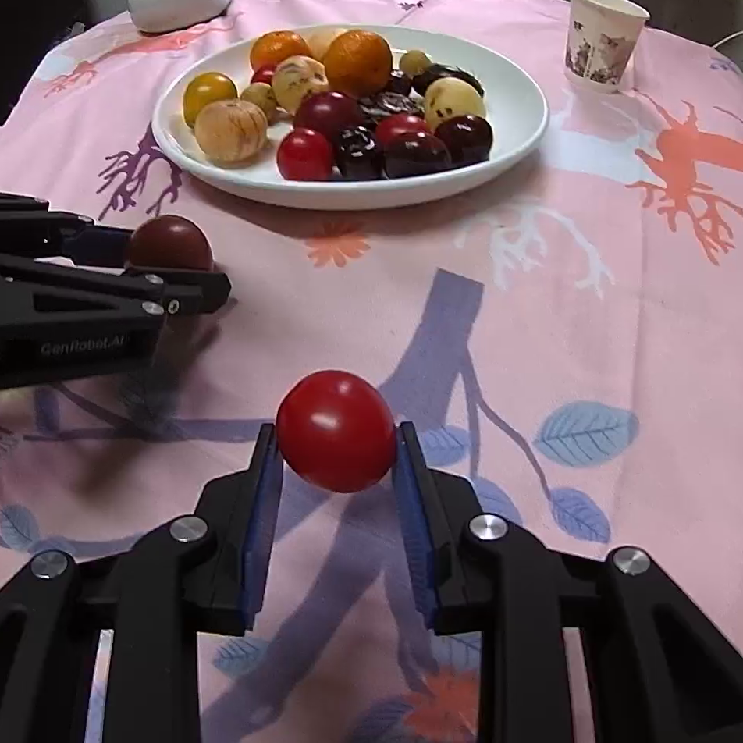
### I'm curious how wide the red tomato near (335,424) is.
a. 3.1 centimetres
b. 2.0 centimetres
a

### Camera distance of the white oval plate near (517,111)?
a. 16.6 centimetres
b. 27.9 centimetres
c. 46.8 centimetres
b

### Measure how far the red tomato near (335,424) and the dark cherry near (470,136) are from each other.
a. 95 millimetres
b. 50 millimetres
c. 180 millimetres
c

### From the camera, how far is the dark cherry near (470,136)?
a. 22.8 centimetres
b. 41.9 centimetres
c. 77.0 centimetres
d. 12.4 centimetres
a

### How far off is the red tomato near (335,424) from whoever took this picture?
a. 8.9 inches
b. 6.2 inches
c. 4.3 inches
c

